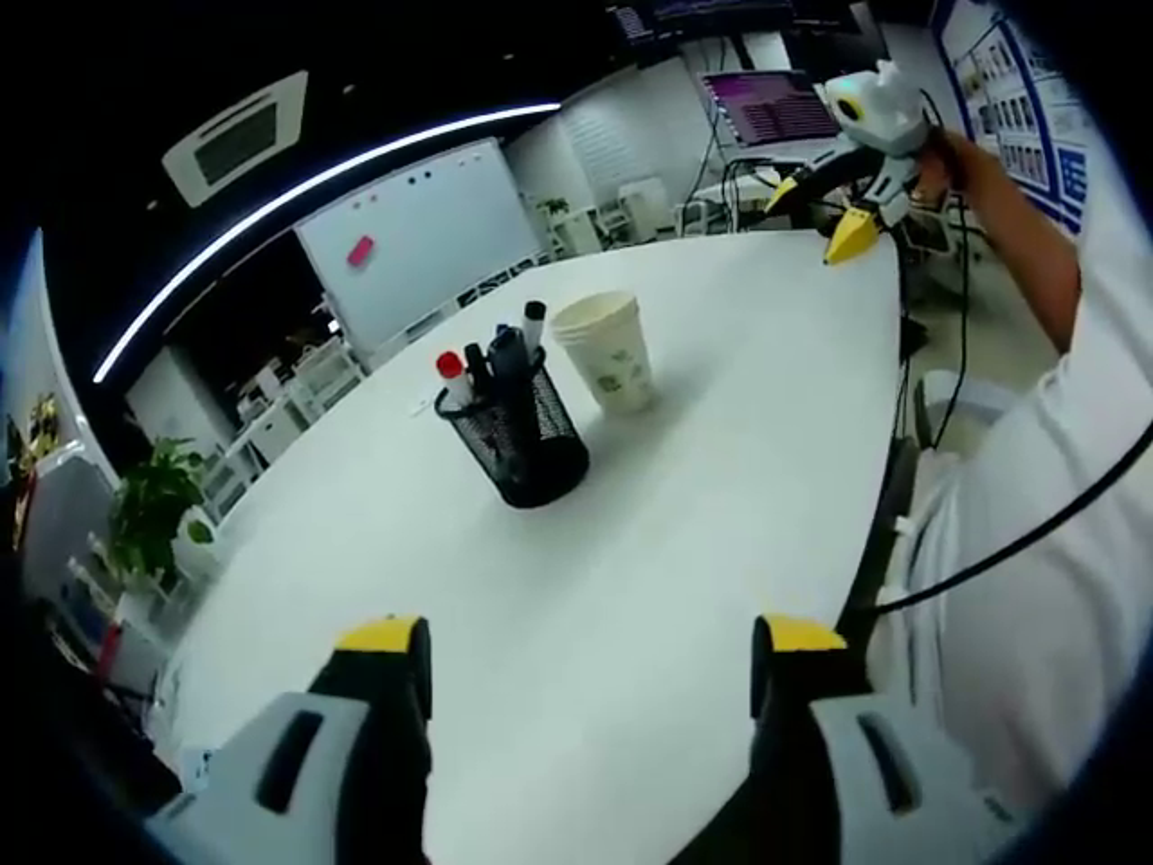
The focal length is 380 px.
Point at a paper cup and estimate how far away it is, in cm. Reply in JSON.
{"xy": [599, 328], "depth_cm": 27.7}
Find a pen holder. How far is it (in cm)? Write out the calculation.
Location: (517, 431)
Edge pixels: (474, 456), (569, 415)
Size in pixels = sqrt((569 - 474)^2 + (456 - 415)^2) = 103 px
Physical size: about 7.4 cm
Depth = focal length * physical size / size in pixels = 380 * 7.4 / 103 = 27.3 cm
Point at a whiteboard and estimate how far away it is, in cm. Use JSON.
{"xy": [445, 224], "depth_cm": 121.4}
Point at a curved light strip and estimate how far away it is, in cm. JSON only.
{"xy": [418, 136], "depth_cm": 293.1}
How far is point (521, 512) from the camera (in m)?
0.29
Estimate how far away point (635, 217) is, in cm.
438.4
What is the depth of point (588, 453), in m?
0.31
